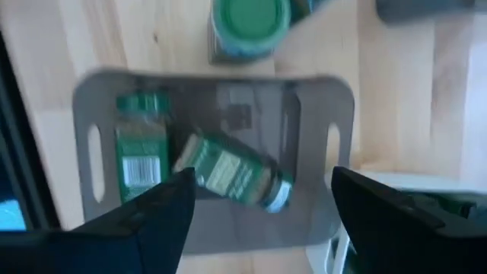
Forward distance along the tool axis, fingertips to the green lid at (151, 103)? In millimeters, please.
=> 116 millimeters.
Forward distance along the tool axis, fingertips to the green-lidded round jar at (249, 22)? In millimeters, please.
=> 59 millimeters.
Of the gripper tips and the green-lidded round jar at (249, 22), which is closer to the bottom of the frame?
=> The gripper tips.
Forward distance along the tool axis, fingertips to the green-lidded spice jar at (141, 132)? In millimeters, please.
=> 97 millimeters.
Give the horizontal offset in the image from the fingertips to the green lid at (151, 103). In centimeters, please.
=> Left by 9.1 centimeters.
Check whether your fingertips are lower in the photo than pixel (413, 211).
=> No.
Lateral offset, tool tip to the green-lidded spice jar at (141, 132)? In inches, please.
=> Left by 3.7 inches.
